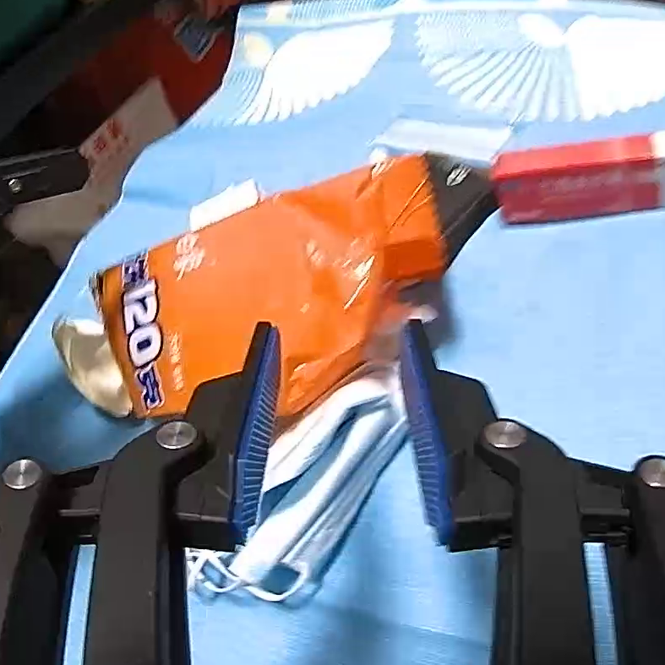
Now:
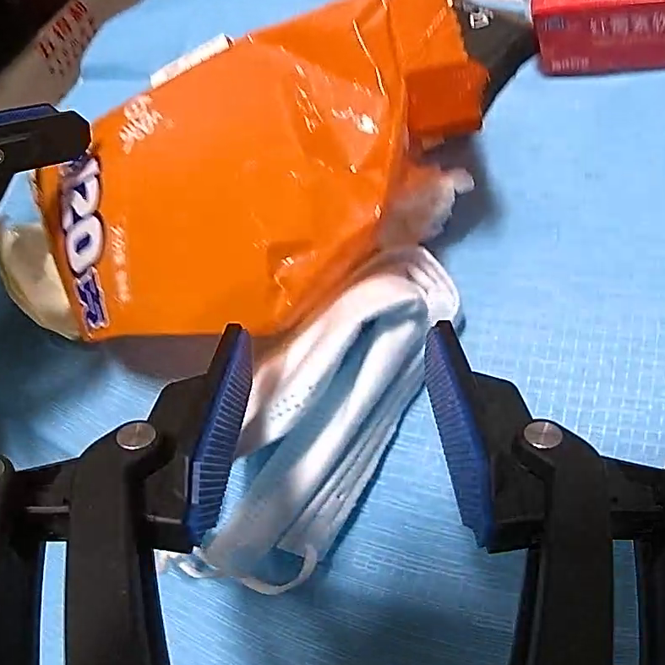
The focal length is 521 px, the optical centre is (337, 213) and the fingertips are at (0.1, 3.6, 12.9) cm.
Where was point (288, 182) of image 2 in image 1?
[301, 315]
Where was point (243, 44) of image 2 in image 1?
[269, 202]
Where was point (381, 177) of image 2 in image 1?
[367, 312]
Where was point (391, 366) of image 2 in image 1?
[368, 439]
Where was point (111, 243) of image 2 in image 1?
[168, 346]
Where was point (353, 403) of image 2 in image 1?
[340, 462]
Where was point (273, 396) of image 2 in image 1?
[285, 454]
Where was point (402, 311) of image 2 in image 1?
[377, 402]
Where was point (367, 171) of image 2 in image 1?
[357, 306]
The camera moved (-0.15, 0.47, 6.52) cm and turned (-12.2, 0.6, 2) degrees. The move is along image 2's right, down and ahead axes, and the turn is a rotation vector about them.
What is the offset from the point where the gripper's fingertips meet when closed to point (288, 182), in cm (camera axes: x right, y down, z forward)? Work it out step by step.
Match in image 1: (301, 315)
Lens distortion: small
Without the rotation = (301, 315) rotated by (12.2, -0.6, -2) degrees = (298, 204)
Shift in y = 204 - 182 = 22 px
Pixels from centre = 204 - 213 = -9 px
Depth = (focal length * move down - pixels from centre * move ahead) / shift = (521 * 0.47 - (-9) * 6.52) / 22 = (244.87 - (-58.68)) / 22 = 303.55 / 22 = 13.8 cm
Right of the camera = (x - centre x) * depth / focal length = (288 - 337) * 13.8 / 521 = -1.3 cm
Down from the camera = (y - centre y) * depth / focal length = (182 - 213) * 13.8 / 521 = -0.8 cm
From the fingertips = (right, down, depth) - fingertips = (-1.3, -0.8, 13.8) - (0.1, 3.6, 12.9) = (-1.4, -4.4, 0.9) cm
Between the fingers? no
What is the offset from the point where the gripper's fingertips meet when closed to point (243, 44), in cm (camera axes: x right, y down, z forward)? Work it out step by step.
Match in image 1: (269, 202)
Lens distortion: too large to triangulate
Estimated depth ≈ 18.7 cm
Right of the camera ≈ -3.5 cm
Down from the camera ≈ -6.4 cm
From the fingertips = (right, down, depth) - fingertips = (-3.5, -6.4, 18.7) - (0.1, 3.6, 12.9) = (-3.6, -10.0, 5.8) cm
Between the fingers? no
